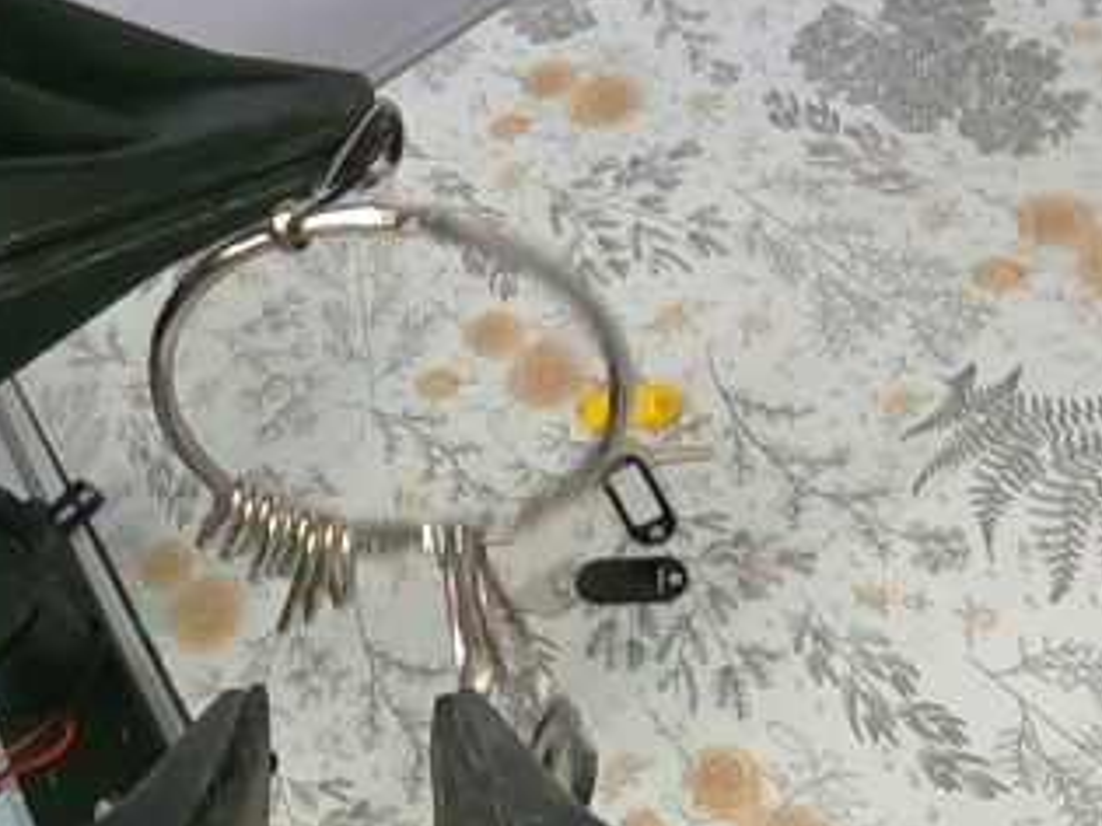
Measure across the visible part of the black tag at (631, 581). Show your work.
True size ≈ 4.8 cm
Edges: (575, 581), (687, 581)
Size in pixels = 687 − 575 = 112 px
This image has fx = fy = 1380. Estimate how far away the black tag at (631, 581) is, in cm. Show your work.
Depth = focal length × true size ÷ size in pixels = 1380 × 4.8 ÷ 112 = 59.1 cm
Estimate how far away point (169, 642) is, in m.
0.665
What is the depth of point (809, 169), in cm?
68.1
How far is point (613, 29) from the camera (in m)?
0.771
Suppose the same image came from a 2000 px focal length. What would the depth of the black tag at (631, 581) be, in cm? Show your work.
Depth = focal length × true size ÷ size in pixels = 2000 × 4.8 ÷ 112 = 85.7 cm
